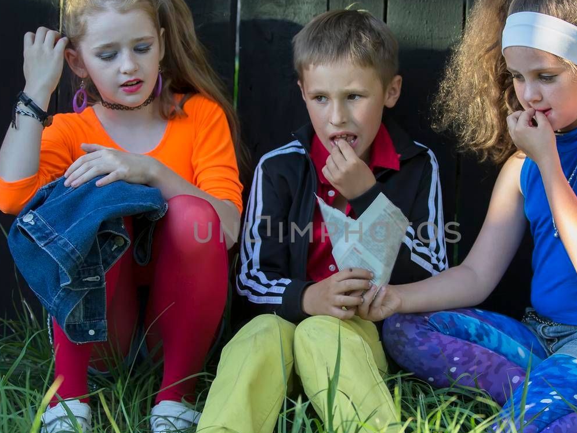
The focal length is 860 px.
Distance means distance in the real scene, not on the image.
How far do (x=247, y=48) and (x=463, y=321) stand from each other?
3.66 feet

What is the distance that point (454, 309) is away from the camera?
2.40m

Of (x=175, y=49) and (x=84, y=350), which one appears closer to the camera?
(x=84, y=350)

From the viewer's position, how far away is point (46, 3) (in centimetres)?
276

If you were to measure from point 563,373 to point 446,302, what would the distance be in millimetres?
399

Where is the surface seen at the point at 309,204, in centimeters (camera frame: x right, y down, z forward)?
(6, -4, 247)

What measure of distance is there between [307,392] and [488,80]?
113cm

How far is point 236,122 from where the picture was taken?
2629mm

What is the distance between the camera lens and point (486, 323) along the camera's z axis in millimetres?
2330

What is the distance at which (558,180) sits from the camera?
2.15 m

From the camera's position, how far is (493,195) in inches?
101

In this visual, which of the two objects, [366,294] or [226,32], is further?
[226,32]

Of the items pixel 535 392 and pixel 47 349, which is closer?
pixel 535 392

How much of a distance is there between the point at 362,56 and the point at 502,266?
730mm

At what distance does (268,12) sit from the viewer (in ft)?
9.05

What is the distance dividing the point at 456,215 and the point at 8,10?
1556 millimetres

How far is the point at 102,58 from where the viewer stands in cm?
242

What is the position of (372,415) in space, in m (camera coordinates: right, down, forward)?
(0.17, 0.41, 1.77)

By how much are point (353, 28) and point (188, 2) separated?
587 mm

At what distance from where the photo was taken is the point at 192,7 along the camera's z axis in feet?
9.06

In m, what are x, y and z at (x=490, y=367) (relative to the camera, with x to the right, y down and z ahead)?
(0.51, 0.38, 2.18)
